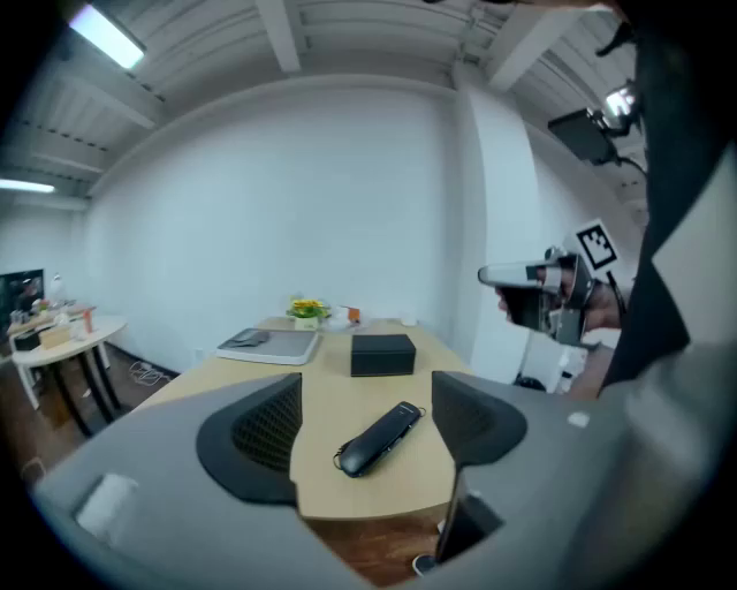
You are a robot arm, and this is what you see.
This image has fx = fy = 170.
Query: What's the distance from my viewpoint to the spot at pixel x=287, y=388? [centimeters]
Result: Its depth is about 6 centimeters.
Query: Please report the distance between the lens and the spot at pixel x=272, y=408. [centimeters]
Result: That's 5 centimeters.
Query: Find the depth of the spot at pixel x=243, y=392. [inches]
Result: The camera is 2 inches from the spot at pixel x=243, y=392.
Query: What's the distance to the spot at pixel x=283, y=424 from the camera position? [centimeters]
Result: It's 6 centimeters away.
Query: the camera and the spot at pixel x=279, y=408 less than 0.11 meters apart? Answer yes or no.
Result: yes
